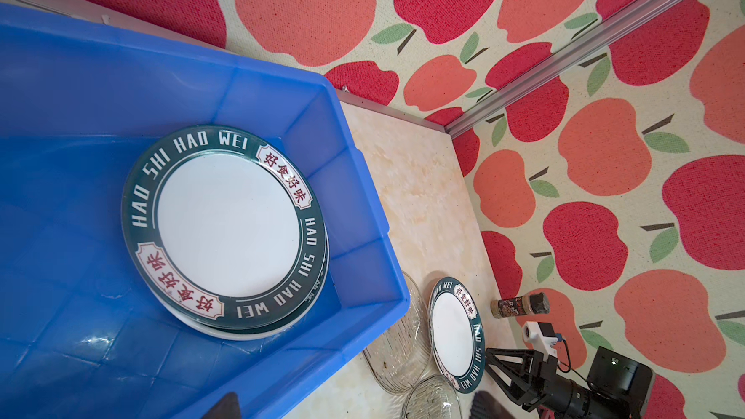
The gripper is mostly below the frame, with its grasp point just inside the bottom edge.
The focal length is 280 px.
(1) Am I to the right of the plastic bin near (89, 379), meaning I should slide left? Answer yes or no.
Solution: Yes.
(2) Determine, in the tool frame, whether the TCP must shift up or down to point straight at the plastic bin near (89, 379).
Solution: Down.
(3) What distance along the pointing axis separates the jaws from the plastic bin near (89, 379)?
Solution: 7.2 cm.
